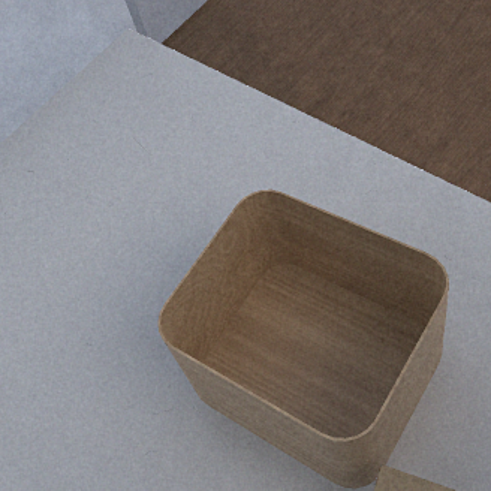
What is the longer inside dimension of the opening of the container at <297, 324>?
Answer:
19.0 cm
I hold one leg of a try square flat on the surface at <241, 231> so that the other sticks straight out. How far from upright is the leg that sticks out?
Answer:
90 degrees
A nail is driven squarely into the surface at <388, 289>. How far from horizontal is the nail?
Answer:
0 degrees
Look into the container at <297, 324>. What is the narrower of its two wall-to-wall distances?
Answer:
16.6 cm
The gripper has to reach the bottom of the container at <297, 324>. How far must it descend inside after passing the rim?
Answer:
13.0 cm
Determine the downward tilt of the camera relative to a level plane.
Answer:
57 degrees
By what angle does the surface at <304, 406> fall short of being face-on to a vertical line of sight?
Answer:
0 degrees
